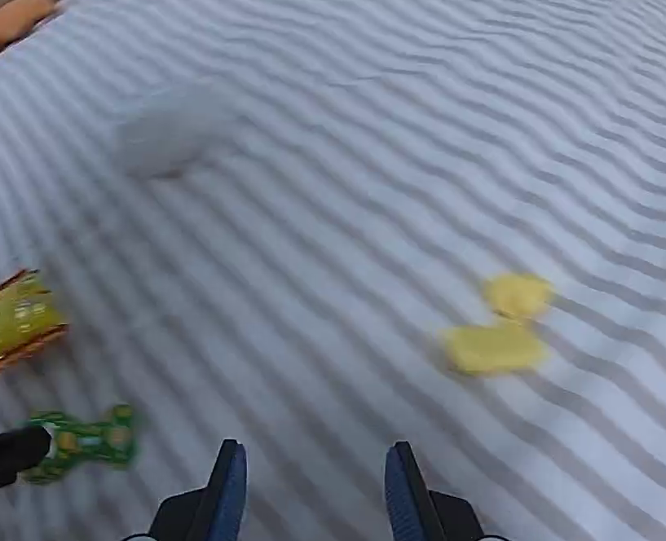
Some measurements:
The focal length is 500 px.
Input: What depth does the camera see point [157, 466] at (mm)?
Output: 234 mm.
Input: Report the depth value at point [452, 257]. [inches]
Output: 10.9 in.
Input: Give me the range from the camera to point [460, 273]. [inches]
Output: 10.7 in.
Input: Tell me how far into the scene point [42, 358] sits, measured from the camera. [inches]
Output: 11.4 in.
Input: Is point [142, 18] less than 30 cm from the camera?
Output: No.
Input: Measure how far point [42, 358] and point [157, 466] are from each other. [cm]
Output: 12.6 cm.
